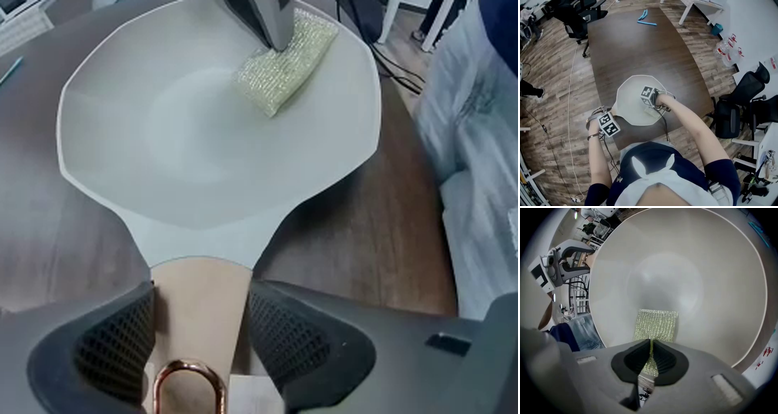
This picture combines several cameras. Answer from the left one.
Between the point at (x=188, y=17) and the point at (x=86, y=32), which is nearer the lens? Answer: The point at (x=188, y=17)
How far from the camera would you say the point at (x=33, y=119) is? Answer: 25.0 centimetres
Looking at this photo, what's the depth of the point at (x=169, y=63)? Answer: 24.6 centimetres
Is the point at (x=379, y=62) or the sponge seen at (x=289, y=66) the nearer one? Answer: The sponge seen at (x=289, y=66)
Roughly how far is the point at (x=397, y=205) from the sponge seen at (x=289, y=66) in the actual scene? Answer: 19.3 centimetres
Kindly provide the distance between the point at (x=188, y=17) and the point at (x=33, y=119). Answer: 35.8 centimetres
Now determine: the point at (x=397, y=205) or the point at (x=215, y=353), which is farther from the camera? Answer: The point at (x=397, y=205)
